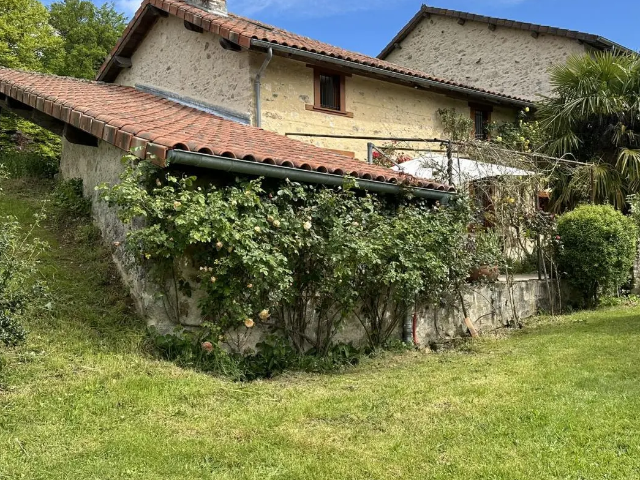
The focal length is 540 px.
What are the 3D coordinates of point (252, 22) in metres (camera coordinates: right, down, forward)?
(-1.59, -5.16, 12.74)

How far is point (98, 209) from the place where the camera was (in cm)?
761

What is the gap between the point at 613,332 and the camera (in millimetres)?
7119

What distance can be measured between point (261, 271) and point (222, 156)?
4.47ft

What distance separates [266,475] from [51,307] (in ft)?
8.83

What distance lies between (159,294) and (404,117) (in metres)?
8.80

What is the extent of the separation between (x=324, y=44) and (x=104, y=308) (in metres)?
9.88

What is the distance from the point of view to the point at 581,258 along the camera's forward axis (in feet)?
30.4

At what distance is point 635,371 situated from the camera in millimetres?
5275

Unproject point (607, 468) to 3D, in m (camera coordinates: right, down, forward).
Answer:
(1.83, 1.46, 3.37)

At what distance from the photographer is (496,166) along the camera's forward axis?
8.92 metres

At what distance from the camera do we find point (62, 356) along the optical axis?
191 inches

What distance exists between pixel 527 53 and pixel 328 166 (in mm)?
13502

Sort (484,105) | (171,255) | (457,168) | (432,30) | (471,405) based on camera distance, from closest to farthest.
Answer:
(471,405) → (171,255) → (457,168) → (484,105) → (432,30)

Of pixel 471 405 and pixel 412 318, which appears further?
pixel 412 318

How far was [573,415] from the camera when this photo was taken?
4.20 m

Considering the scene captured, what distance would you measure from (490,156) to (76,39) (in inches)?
1104

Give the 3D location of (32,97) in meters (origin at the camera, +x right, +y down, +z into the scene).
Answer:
(-4.23, -2.11, 8.02)

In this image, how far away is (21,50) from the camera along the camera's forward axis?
26.5 meters

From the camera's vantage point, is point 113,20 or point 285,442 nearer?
point 285,442

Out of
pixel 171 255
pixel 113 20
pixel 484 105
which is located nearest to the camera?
pixel 171 255

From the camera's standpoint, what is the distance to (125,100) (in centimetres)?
954

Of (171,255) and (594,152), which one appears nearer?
(171,255)
